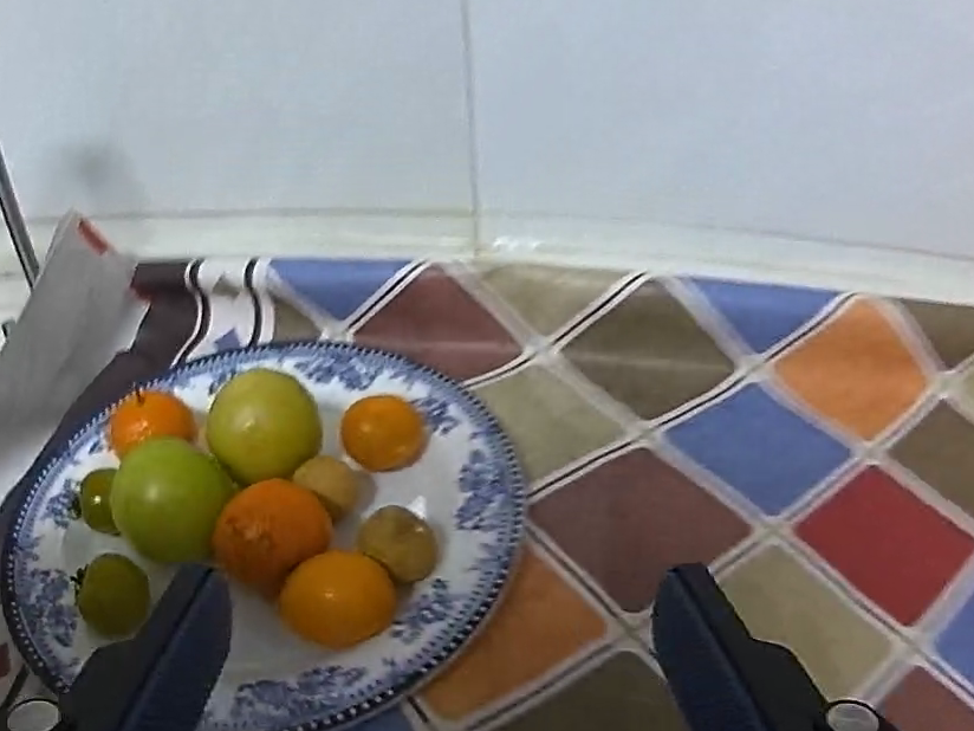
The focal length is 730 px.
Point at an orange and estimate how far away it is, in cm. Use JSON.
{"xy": [336, 596], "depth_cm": 22.9}
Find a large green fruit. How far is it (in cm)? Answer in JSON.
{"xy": [264, 420], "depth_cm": 28.3}
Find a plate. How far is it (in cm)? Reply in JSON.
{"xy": [284, 687], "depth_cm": 21.9}
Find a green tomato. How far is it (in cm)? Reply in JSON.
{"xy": [112, 592], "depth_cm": 23.5}
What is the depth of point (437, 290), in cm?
37.0
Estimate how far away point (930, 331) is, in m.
0.31
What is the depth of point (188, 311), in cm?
41.2
